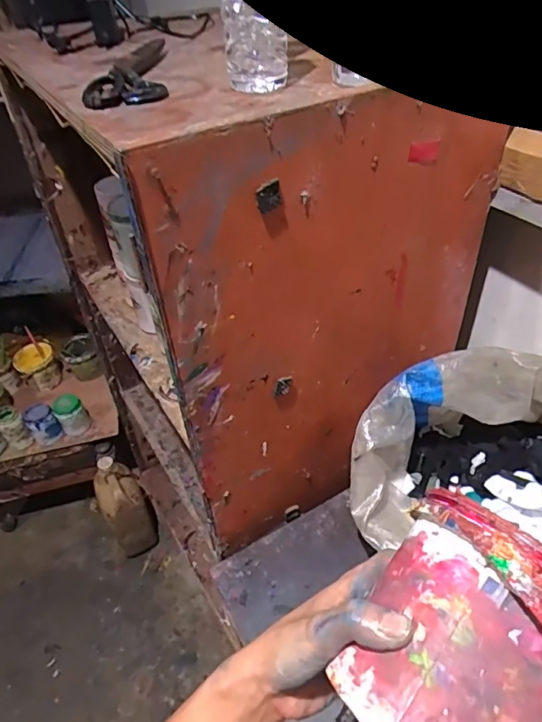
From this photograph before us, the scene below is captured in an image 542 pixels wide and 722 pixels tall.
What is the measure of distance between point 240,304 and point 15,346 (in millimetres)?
1836

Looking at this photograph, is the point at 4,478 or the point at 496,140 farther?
the point at 4,478

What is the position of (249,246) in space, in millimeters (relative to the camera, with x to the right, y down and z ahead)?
(-23, -119, 507)

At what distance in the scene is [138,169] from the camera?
400mm

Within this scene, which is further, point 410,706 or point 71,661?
point 71,661

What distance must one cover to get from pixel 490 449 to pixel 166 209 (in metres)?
0.62

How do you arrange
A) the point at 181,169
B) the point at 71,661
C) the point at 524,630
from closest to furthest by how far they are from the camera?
the point at 524,630 < the point at 181,169 < the point at 71,661

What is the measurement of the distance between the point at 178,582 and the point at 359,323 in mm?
1230

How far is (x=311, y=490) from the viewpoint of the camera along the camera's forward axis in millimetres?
869

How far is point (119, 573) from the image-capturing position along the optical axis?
1.61m

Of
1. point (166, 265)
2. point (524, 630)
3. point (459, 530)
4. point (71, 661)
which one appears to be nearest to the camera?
point (524, 630)

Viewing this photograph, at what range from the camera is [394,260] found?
2.135 feet

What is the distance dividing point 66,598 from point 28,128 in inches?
54.49

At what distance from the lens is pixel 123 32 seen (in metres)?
0.82

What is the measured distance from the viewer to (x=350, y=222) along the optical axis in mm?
567

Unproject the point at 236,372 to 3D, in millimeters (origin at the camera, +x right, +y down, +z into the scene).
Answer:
(-43, 14, 600)

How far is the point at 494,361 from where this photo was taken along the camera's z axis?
70.3cm

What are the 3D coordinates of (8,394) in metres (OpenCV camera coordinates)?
(-0.910, 0.115, 1.696)

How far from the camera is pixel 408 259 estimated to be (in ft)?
2.18

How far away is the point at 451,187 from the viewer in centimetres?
62.9

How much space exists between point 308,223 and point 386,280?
0.18 m

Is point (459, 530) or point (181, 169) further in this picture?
point (181, 169)

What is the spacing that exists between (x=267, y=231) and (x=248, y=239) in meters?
0.02
